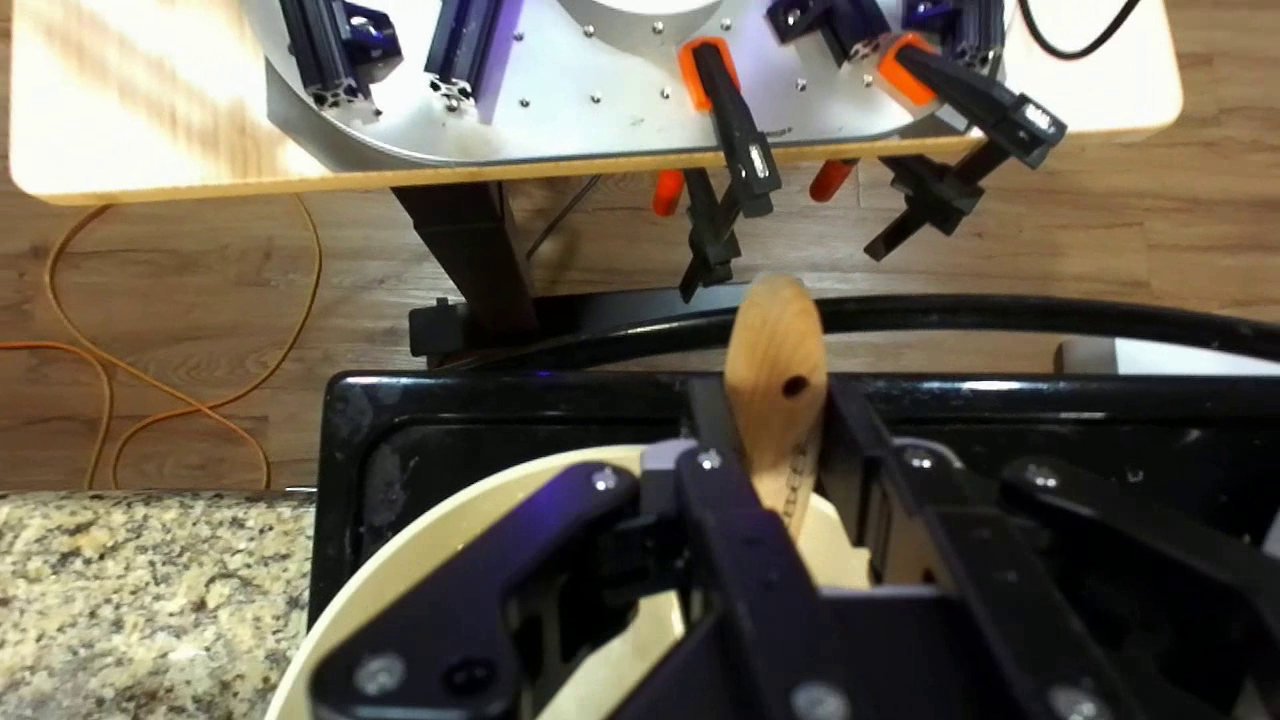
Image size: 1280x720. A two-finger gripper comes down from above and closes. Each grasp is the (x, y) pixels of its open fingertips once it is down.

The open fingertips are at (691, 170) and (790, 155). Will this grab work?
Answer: Yes

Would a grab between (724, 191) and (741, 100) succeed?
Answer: No

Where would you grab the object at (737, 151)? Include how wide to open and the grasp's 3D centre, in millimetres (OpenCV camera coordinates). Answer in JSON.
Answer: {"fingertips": [[696, 135], [758, 120]], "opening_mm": 36, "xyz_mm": [47, -131, 411]}

